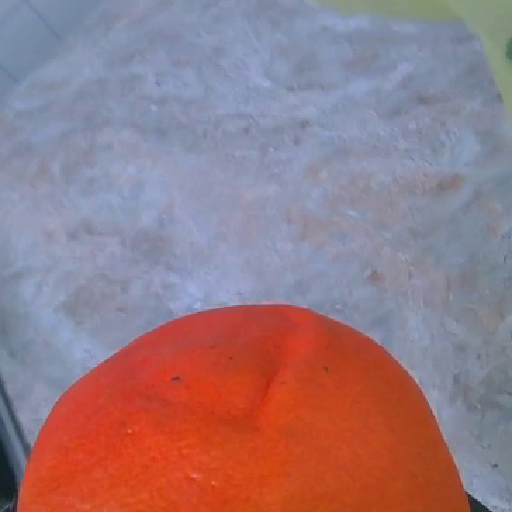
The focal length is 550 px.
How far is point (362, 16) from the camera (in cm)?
36.2
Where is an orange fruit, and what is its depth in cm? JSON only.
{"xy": [245, 477], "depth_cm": 6.5}
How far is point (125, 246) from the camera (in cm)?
37.3
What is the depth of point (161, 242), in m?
0.359
